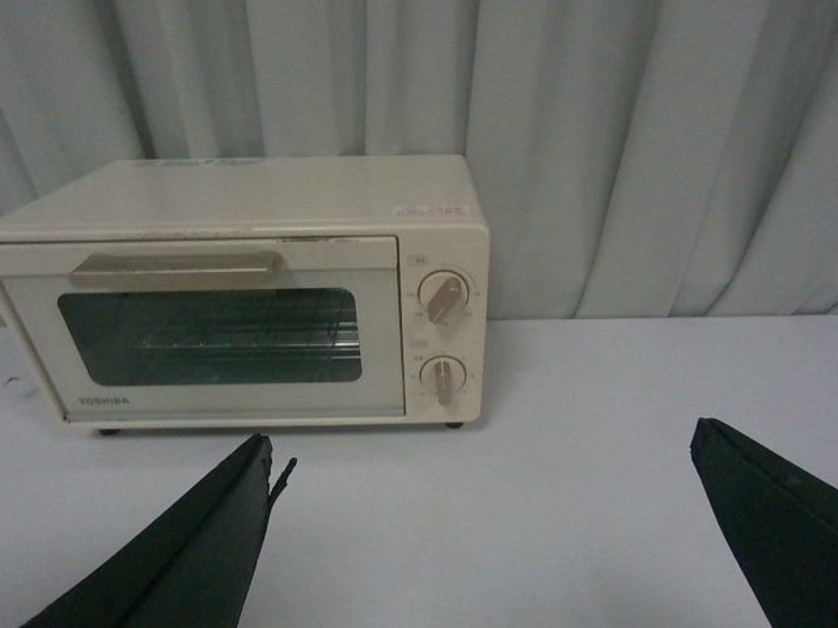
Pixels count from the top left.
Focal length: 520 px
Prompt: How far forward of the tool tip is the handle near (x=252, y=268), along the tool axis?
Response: 22.3 centimeters

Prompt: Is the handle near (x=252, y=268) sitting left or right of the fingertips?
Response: left

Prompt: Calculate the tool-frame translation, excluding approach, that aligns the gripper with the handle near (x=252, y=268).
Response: 11.4 centimeters left and 6.6 centimeters down

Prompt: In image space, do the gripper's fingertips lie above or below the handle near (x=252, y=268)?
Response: below

